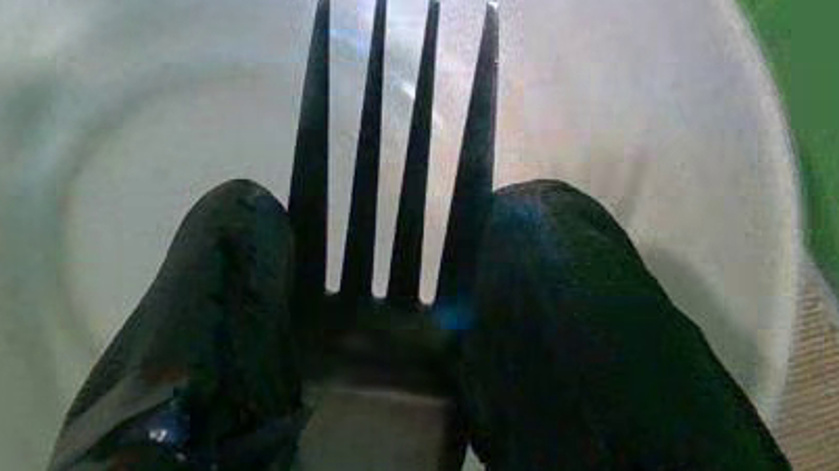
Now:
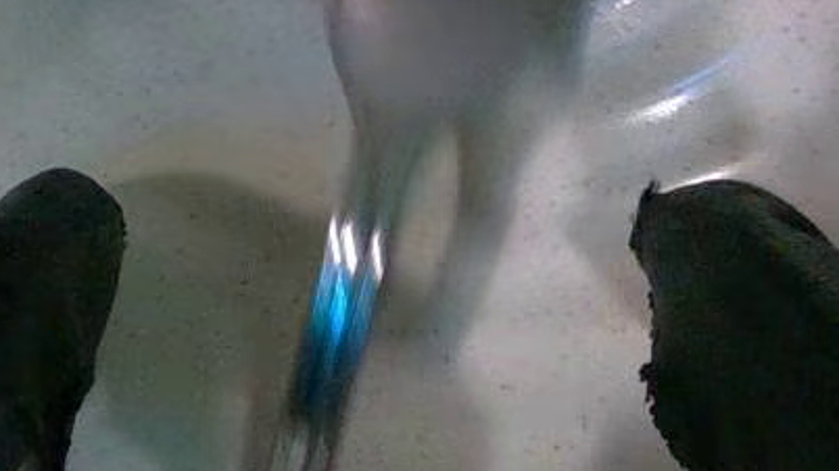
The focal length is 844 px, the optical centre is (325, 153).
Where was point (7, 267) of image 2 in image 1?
on the gripper
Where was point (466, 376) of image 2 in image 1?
out of view
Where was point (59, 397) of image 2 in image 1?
on the gripper
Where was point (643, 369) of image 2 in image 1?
on the gripper
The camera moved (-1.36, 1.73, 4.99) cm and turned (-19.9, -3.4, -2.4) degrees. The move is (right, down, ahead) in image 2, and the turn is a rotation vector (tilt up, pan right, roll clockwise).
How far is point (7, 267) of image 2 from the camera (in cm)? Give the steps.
Same point in image 1: it moves with the camera, so can't triangulate
Depth ≈ 7.8 cm
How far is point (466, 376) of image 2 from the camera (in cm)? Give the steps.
Same point in image 1: out of view, so can't triangulate
Depth ≈ 10.4 cm
